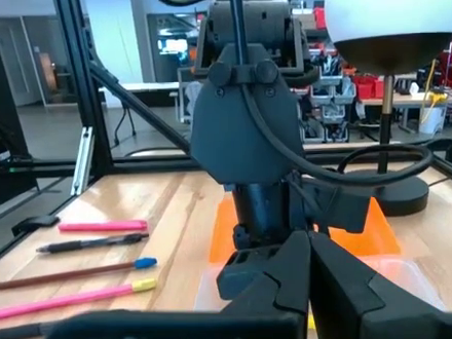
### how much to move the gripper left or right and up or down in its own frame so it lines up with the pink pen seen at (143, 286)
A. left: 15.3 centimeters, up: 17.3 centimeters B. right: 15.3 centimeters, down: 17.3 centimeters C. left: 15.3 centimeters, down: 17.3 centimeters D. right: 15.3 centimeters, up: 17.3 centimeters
C. left: 15.3 centimeters, down: 17.3 centimeters

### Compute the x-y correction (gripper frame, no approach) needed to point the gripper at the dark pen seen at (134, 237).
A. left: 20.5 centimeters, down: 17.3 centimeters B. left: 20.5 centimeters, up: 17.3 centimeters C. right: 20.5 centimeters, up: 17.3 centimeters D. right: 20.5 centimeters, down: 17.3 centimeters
A. left: 20.5 centimeters, down: 17.3 centimeters

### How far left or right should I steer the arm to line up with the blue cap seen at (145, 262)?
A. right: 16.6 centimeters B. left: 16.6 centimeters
B. left: 16.6 centimeters

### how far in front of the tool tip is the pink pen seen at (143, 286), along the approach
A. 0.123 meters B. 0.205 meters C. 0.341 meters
B. 0.205 meters

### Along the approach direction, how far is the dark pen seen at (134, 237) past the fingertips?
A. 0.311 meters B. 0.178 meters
A. 0.311 meters

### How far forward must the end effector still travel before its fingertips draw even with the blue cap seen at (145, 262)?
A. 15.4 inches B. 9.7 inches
B. 9.7 inches

